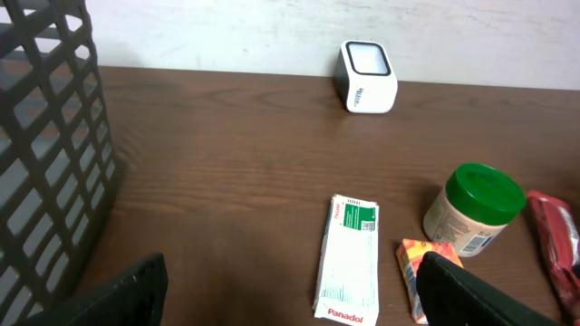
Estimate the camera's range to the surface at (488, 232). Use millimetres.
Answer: around 280 millimetres
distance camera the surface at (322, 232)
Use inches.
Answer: around 12.8 inches
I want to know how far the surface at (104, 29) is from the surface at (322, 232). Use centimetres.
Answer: around 52.0 centimetres
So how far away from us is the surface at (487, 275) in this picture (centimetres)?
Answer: around 30.7 centimetres
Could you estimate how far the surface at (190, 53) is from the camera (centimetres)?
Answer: around 56.4 centimetres
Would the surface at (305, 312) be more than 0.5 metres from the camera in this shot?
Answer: no
